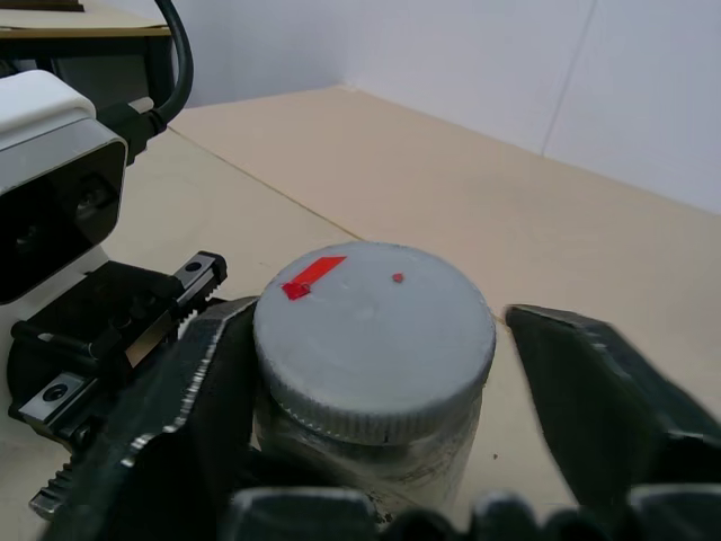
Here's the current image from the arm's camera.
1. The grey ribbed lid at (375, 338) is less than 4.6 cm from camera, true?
no
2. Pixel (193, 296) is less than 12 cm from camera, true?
no
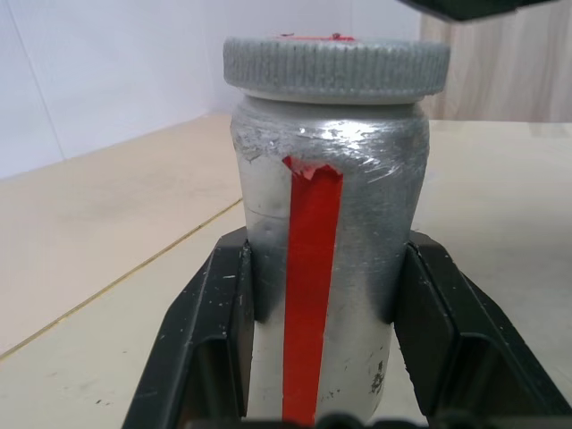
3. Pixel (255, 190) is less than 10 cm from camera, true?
yes
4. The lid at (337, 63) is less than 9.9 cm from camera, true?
yes
